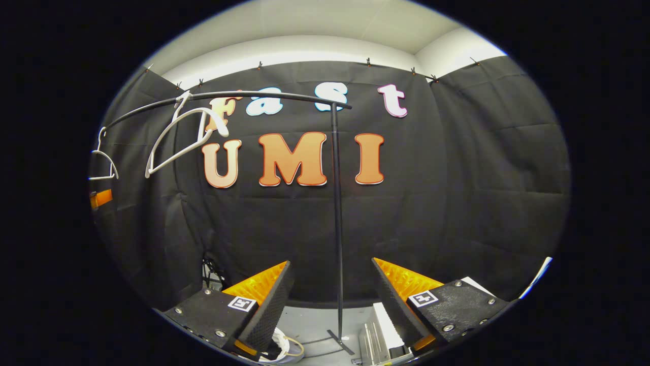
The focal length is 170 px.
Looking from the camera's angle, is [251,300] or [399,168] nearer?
[251,300]

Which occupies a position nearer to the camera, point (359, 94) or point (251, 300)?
point (251, 300)

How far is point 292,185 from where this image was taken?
89.0cm

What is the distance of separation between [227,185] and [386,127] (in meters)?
1.09

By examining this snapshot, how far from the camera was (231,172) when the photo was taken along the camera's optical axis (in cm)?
88.8

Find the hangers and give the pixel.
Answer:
(109, 162)

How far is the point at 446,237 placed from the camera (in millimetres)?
897

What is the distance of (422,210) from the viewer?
3.055 feet

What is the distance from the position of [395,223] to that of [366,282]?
1.657 ft

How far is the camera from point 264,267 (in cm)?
88.4

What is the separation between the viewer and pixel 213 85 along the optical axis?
2.908 ft

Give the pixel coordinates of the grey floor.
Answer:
(315, 325)

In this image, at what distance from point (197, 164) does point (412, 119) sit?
1.59m

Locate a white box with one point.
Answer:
(386, 330)

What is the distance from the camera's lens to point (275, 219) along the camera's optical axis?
88.5 cm

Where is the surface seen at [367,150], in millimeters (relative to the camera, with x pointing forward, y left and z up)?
(911, -242, 243)

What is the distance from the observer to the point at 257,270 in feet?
2.91

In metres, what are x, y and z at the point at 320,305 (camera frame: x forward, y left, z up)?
(0.875, 0.045, -0.988)

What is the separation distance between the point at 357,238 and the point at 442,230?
0.69 meters
